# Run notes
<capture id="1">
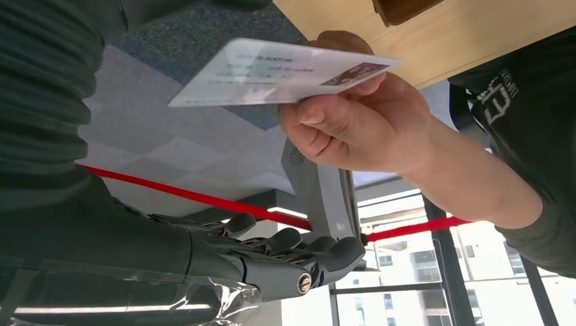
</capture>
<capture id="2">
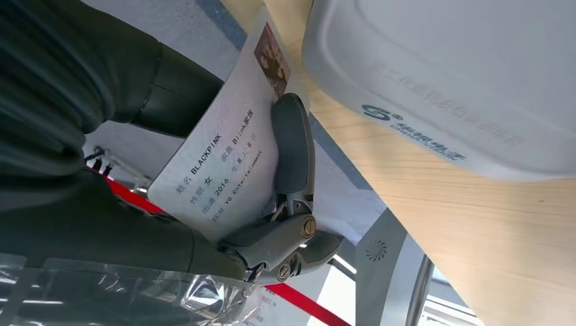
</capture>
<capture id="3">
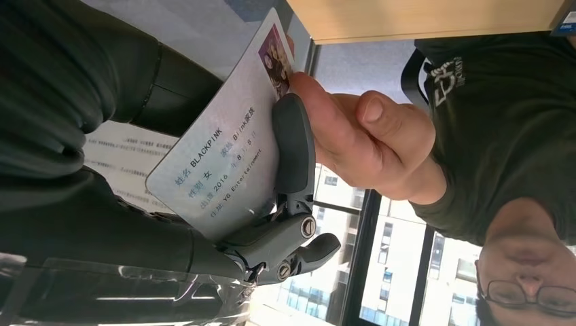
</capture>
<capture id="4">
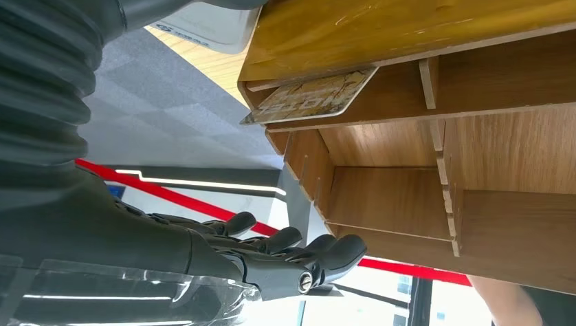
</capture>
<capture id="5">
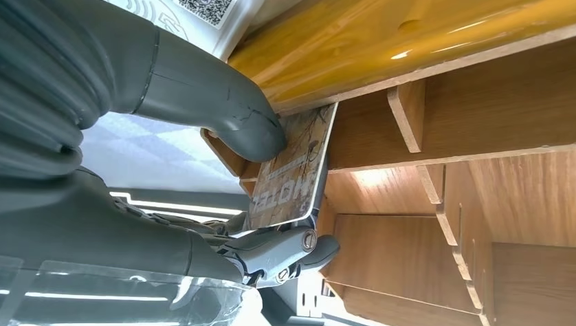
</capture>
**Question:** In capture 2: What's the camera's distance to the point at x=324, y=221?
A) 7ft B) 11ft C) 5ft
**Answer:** B

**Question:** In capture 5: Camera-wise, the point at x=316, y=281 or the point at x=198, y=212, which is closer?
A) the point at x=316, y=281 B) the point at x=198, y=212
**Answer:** A

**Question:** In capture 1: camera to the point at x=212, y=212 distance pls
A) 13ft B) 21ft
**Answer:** A

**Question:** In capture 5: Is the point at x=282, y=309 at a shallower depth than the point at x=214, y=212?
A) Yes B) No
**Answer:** A

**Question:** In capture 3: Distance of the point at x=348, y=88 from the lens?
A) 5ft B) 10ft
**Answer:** B

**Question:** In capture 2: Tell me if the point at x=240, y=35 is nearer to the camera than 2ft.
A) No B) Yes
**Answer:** A

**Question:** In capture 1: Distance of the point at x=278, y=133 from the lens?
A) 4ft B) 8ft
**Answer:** B

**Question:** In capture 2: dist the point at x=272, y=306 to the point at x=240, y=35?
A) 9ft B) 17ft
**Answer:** A

